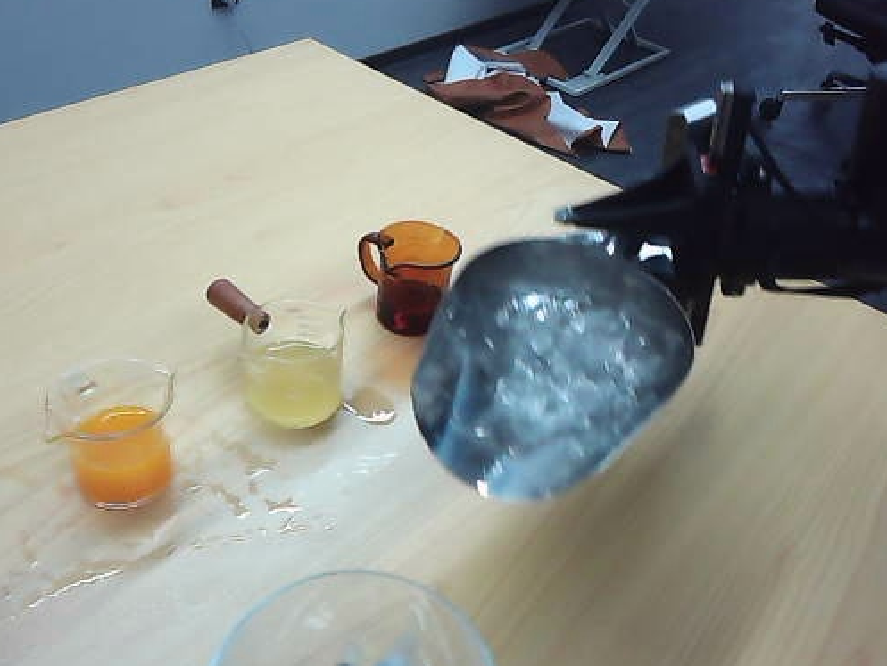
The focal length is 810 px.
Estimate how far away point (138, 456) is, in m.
0.425
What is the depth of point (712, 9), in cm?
380.6
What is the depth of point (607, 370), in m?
0.396
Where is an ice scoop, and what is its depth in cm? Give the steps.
Pixel: (554, 363)
Edges: (455, 281), (626, 444)
Span in pixels = sqrt((626 - 455)**2 + (444 - 281)**2) = 236 px
Real span ~ 11.7 cm
Distance from the camera = focal length * real span / span in pixels = 810 * 11.7 / 236 = 40.2 cm
